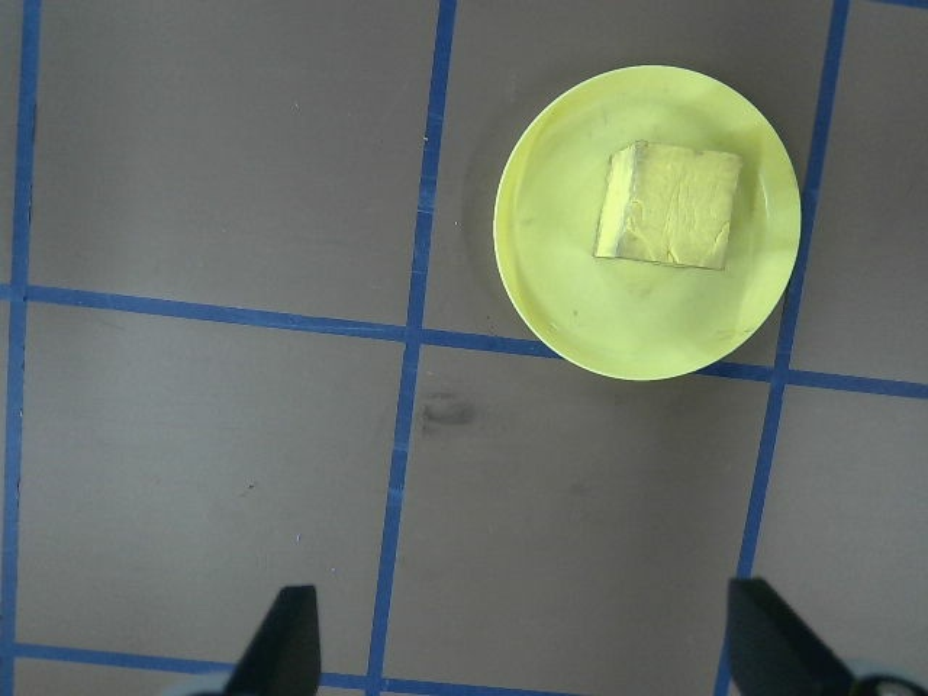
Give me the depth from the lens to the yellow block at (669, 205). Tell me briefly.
It's 35.4 centimetres away.
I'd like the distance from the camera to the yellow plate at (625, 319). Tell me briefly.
Looks like 42.1 centimetres.
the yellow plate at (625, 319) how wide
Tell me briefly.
Roughly 18.5 centimetres.
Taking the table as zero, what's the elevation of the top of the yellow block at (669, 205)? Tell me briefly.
It reaches 6.2 centimetres.
